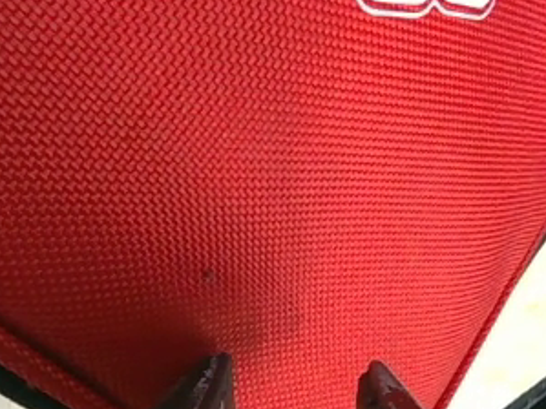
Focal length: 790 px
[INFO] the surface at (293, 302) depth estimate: 16.1 cm.
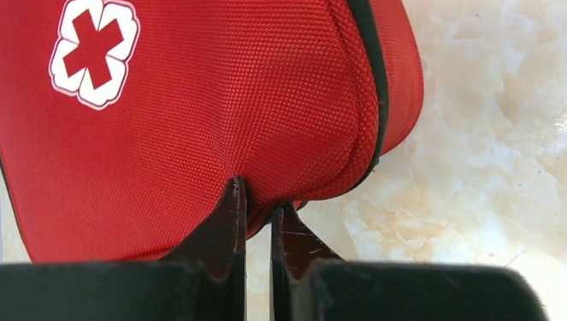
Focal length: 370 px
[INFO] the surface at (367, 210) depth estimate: 21.3 cm.
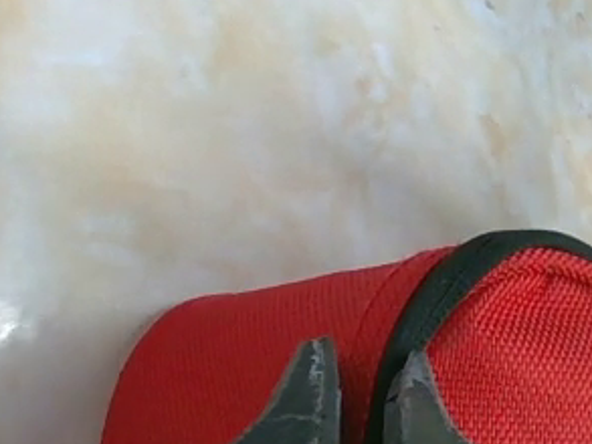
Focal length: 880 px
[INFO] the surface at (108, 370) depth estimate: 20.3 cm.
